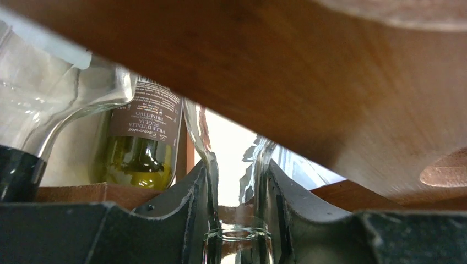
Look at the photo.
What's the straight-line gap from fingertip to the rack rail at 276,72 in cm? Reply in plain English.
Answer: The Euclidean distance from the gripper fingertips to the rack rail at 276,72 is 11.2 centimetres.
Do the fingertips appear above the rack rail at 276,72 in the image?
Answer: No.
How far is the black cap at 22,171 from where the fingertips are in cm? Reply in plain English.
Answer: The gap from the gripper tips to the black cap at 22,171 is around 10.2 centimetres.
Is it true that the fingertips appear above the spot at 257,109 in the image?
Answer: No.
